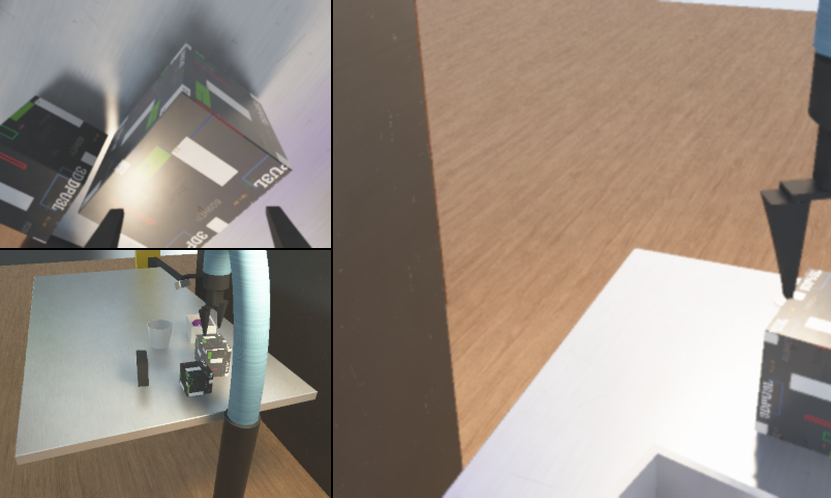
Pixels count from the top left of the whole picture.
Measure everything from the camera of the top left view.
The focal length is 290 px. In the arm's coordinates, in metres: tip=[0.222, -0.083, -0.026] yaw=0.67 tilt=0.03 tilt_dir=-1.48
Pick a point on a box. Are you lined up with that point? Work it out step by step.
Box: at (187, 158)
Going straight down, the gripper lands at: (194, 177)
Gap right in the image ≈ -0.003 m
Gap up in the image ≈ 0.014 m
Image right, in the arm's axes = (cos(yaw), sin(yaw)) = (cos(0.67), sin(0.67)) = (0.784, 0.621)
Image up, in the arm's axes = (-sin(yaw), cos(yaw)) = (-0.621, 0.784)
Move = gap right · image right + gap up · image up = -0.003 · (0.784, 0.621) + 0.014 · (-0.621, 0.784) = (-0.011, 0.009) m
Target = tip + move = (0.222, -0.083) + (-0.011, 0.009) = (0.211, -0.074) m
Distance to move = √((-0.011)² + 0.009²) = 0.014 m
Lined up (within 0.02 m)? 0.014 < 0.02, so yes
